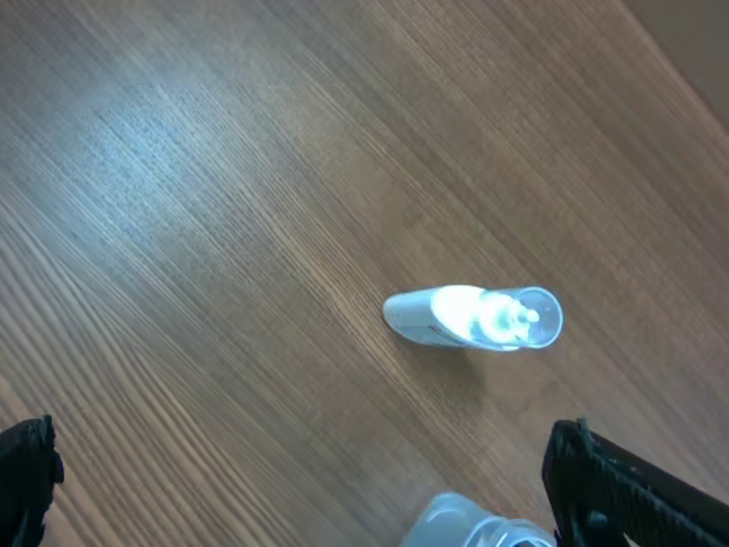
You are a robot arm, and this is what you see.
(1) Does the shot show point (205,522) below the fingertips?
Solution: yes
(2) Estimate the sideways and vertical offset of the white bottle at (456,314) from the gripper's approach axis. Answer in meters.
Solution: right: 0.085 meters, down: 0.076 meters
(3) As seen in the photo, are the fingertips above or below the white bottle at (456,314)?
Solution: below
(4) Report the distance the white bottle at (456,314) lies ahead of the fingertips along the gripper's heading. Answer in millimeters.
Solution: roughly 172 millimeters
